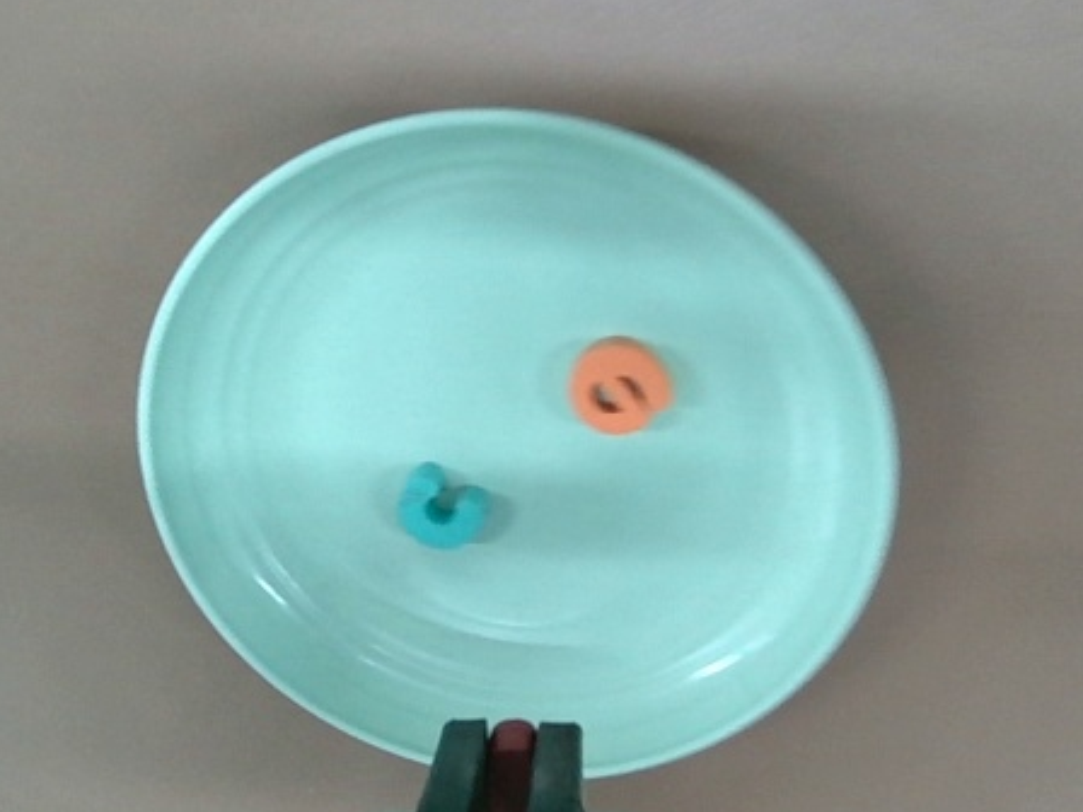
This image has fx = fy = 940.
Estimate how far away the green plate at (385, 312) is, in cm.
24.0
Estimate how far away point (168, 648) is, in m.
0.31
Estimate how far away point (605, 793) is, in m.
0.32
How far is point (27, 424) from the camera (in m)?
0.28
